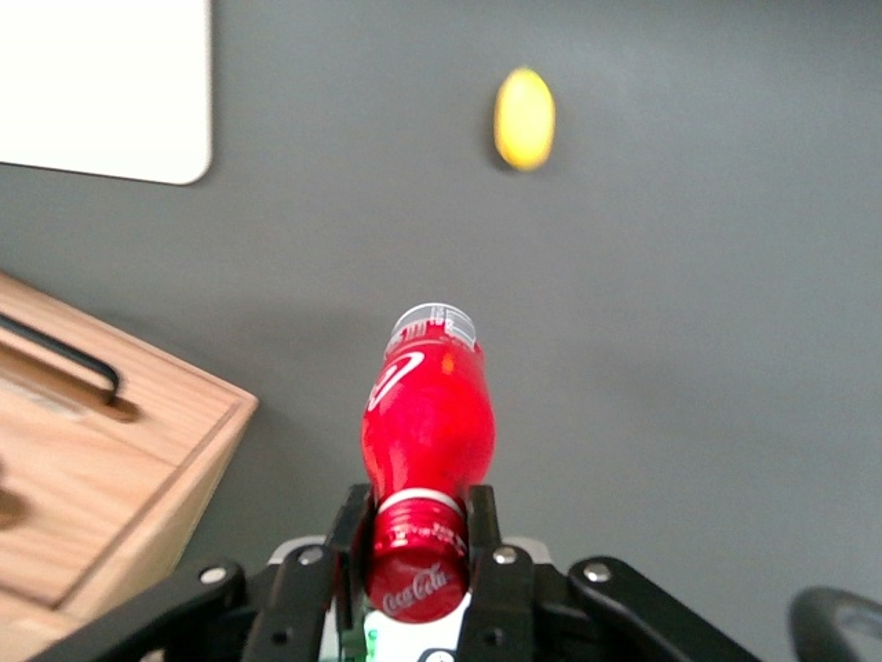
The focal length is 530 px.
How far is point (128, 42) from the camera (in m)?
0.48
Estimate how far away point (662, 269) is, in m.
0.57
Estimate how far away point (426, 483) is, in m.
0.15
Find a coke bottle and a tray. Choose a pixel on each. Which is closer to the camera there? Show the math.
Coke bottle: pixel (426, 422), depth ≈ 16.6 cm
Tray: pixel (105, 86), depth ≈ 49.2 cm
Compare the depths: 16.6 < 49.2
Closer to the camera: coke bottle
